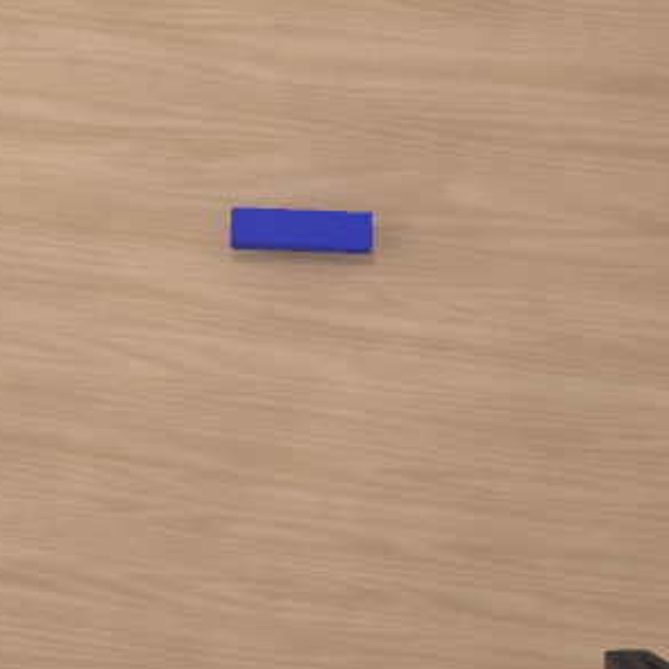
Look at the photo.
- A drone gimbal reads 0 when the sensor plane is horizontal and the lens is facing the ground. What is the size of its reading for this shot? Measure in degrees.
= 9
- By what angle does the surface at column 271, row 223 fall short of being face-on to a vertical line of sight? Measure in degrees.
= 0
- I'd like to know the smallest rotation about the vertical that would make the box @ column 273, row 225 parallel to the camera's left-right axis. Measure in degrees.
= 2
